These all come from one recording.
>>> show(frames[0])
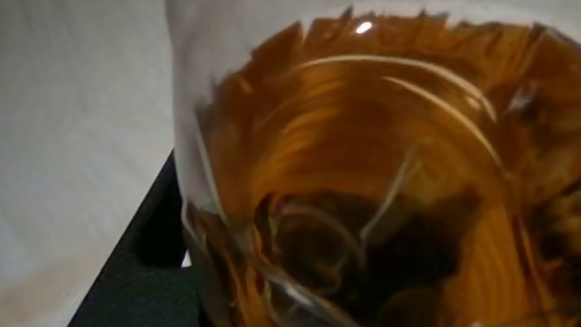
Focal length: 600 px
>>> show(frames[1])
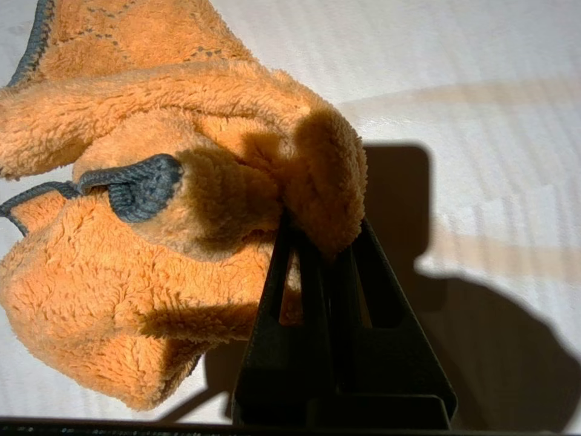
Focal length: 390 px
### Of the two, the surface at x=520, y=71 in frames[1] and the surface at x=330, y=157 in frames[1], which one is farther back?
That would be the surface at x=520, y=71 in frames[1].

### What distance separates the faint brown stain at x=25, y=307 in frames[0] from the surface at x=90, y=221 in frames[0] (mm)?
roughly 49 mm

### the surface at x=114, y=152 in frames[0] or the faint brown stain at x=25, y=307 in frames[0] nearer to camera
It looks like the faint brown stain at x=25, y=307 in frames[0] is nearer.

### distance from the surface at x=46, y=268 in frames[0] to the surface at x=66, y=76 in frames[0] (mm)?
Straight line: 126 mm.

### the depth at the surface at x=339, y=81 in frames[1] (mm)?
166 mm or so.

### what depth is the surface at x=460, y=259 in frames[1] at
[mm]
I'd estimate 167 mm.

